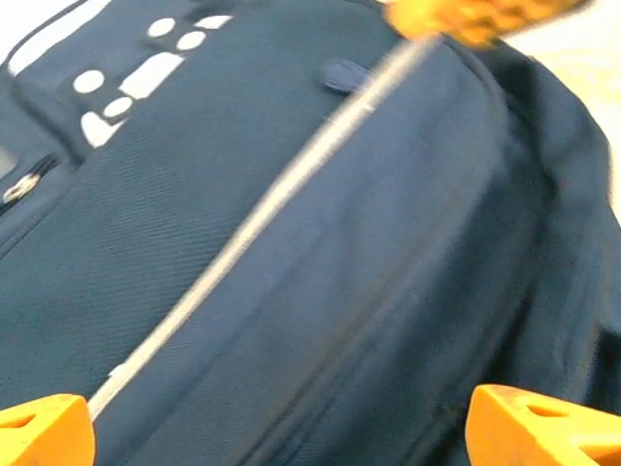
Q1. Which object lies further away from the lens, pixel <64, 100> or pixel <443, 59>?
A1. Pixel <64, 100> is more distant.

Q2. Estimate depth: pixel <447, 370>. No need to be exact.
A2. It's about 180 mm away.

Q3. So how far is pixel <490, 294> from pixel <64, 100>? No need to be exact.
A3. Somewhere around 268 mm.

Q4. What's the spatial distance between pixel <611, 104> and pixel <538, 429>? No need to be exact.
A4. The distance is about 439 mm.

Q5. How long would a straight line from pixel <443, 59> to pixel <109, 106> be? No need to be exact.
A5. roughly 200 mm

